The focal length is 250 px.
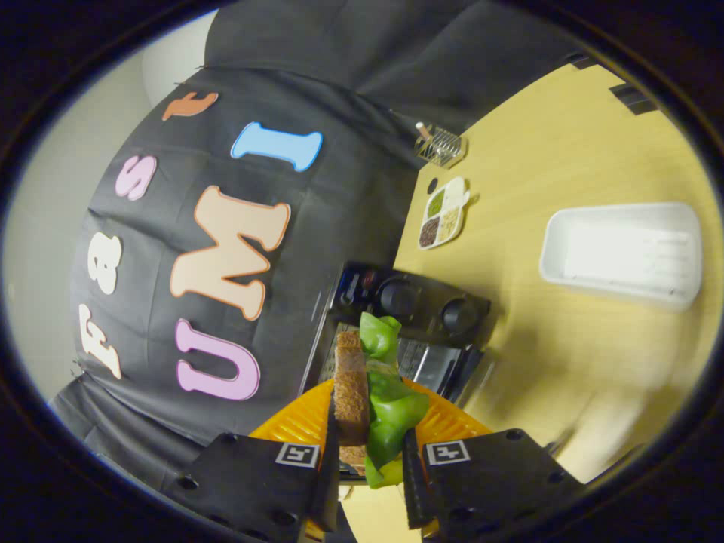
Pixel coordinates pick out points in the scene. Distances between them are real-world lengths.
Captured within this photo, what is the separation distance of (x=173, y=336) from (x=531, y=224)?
906mm

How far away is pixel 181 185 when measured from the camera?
57.1 cm

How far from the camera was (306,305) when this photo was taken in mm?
643

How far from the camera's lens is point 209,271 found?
58.3 cm

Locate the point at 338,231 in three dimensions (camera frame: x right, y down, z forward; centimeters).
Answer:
(-6.5, -12.3, 66.0)

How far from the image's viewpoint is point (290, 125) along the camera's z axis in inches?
24.92

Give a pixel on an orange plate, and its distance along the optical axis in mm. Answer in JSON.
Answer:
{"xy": [298, 426], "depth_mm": 80}

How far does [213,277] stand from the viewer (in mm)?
586

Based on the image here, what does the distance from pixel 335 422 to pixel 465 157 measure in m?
0.605

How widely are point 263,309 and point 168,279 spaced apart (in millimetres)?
326

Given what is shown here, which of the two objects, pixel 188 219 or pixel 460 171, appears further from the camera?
pixel 188 219

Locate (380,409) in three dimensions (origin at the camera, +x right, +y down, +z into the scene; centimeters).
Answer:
(0.7, 6.5, 8.6)

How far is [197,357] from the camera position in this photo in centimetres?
58.6

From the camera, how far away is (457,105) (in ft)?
2.033

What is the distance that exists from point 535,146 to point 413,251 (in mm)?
405

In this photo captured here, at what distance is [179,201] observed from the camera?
57.1cm

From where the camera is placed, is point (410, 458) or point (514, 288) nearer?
point (410, 458)

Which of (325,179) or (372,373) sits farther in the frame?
(325,179)

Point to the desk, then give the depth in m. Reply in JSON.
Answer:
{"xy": [562, 362], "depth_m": 0.164}
